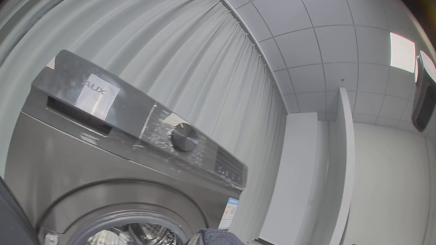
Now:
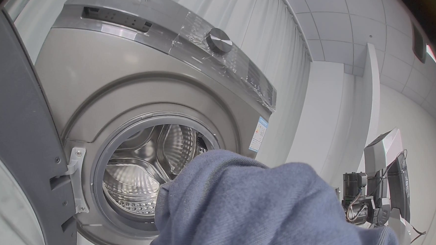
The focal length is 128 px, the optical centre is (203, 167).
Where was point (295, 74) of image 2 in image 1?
[272, 130]
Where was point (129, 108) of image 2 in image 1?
[95, 209]
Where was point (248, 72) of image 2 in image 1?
[215, 161]
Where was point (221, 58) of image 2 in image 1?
[185, 155]
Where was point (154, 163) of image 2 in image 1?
[127, 231]
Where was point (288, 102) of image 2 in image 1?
[266, 157]
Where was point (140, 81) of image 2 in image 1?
[105, 185]
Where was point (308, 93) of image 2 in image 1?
[284, 145]
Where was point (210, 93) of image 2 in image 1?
[175, 190]
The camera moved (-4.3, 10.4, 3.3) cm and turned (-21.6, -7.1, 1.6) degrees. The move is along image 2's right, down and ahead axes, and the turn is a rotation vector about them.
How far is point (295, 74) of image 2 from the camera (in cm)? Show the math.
In image 1: (272, 130)
Lens distortion: too large to triangulate
Estimated depth ≈ 141.2 cm
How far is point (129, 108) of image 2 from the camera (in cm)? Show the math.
In image 1: (95, 209)
Lens distortion: too large to triangulate
Estimated depth ≈ 18.6 cm
